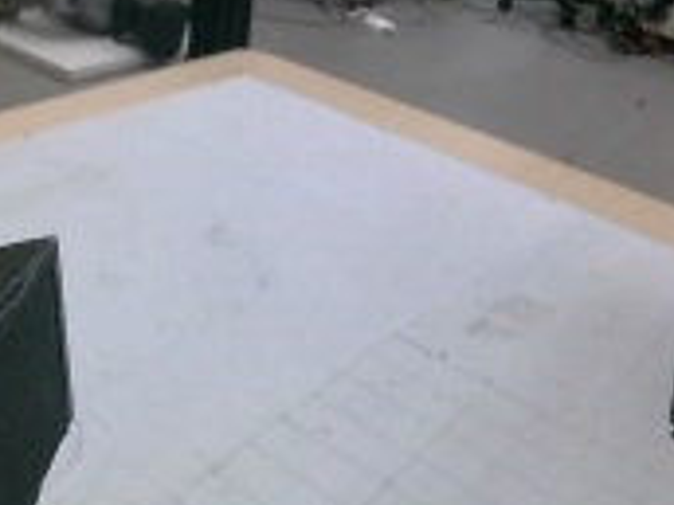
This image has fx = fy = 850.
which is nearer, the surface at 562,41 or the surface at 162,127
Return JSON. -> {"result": "surface at 162,127"}
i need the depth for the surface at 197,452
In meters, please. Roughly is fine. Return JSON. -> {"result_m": 0.30}
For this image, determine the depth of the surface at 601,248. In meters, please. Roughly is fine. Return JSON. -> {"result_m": 0.48}
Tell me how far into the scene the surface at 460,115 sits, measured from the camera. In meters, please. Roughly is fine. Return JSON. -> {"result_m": 2.44}
